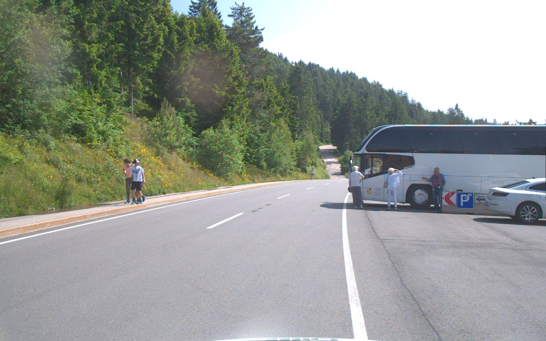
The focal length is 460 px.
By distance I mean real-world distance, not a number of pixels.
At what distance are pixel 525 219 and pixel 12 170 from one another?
54.7 ft

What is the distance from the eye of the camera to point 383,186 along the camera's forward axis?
63.7 feet

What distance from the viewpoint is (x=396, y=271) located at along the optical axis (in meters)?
7.09

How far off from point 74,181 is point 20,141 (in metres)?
2.41

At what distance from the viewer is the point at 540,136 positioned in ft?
59.3

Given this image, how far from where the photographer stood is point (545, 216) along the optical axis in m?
14.3

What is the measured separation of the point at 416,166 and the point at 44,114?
55.9 ft

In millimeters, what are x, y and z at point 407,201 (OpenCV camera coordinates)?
(5732, 1426, 20195)

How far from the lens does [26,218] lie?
42.2ft

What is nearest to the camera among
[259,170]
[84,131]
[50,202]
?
[50,202]

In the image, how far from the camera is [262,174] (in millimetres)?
53428

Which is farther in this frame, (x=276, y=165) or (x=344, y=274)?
(x=276, y=165)

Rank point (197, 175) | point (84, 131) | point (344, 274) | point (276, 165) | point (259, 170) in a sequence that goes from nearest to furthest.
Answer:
point (344, 274) → point (84, 131) → point (197, 175) → point (259, 170) → point (276, 165)

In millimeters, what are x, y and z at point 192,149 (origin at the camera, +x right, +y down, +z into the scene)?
(-6969, -1401, 37894)

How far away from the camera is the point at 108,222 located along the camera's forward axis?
12.6 m

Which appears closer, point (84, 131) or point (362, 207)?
point (362, 207)

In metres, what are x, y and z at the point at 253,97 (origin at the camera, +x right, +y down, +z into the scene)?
(-3.15, -8.71, 59.44)

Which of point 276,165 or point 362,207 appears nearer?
point 362,207

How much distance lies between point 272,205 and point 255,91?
50710 mm

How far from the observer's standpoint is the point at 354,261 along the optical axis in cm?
778

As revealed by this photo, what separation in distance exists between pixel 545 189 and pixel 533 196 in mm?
395

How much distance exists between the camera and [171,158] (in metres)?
32.9

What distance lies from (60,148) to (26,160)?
3583 millimetres
